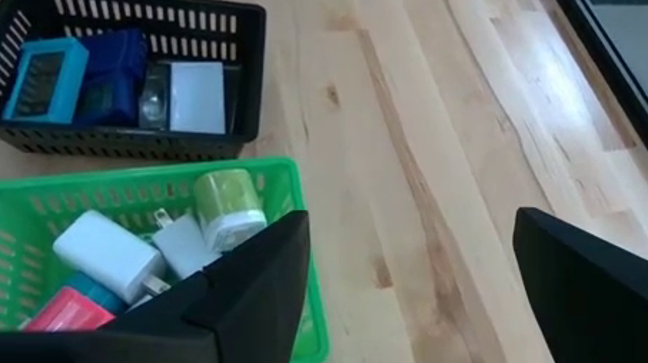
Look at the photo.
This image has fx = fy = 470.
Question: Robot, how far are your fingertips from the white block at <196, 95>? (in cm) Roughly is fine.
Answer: The separation between the fingertips and the white block at <196, 95> measures 26 centimeters.

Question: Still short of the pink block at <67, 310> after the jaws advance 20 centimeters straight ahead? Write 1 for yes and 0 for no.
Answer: 0

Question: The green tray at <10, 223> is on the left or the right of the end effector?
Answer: With respect to the fingers, the green tray at <10, 223> is located on the left.

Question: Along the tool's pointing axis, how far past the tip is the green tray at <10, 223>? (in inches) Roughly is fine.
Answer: The axial distance from the jaws to the green tray at <10, 223> is 4 inches.

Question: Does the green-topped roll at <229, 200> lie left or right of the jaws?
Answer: Relative to my fingers, the green-topped roll at <229, 200> is on my left.

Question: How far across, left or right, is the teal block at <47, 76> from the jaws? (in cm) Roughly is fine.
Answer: Measured sideways from the fingers, the position of the teal block at <47, 76> is 21 centimeters to the left.

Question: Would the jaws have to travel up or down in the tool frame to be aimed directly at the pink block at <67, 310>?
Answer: For pointing at the pink block at <67, 310>, the required vertical shift in the end effector's frame is down.

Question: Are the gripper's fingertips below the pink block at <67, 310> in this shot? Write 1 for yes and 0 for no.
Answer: 0.

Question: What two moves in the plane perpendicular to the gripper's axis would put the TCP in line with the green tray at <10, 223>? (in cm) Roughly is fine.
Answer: To line the gripper up with the green tray at <10, 223> in its own frame, it should move 20 centimeters to the left and 6 centimeters down.

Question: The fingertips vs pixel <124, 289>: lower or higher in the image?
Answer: The fingertips are higher in the image.

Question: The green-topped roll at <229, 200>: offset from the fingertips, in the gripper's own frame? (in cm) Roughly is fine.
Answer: The TCP reaches the green-topped roll at <229, 200> after a tool-frame translation of 9 centimeters to the left, 5 centimeters down and 12 centimeters forward.

